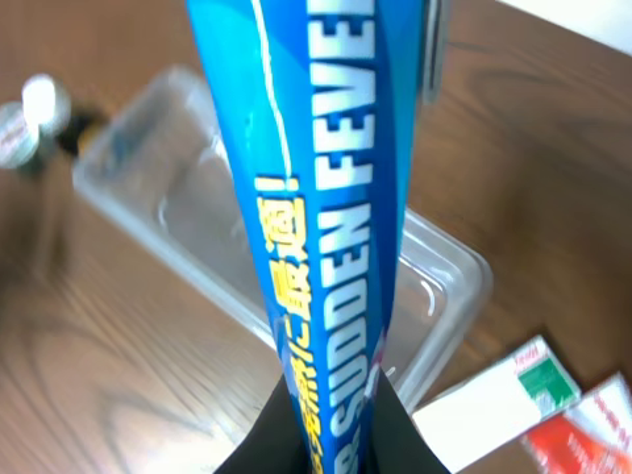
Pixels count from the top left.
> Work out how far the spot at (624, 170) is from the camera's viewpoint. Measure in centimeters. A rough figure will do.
38 cm.
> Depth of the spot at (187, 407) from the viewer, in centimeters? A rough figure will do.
38 cm.
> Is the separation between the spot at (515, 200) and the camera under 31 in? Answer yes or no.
Yes.
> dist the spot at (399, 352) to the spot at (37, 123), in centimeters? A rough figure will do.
36 cm.
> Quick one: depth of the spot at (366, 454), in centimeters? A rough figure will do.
7 cm.
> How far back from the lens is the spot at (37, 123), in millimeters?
359 mm.
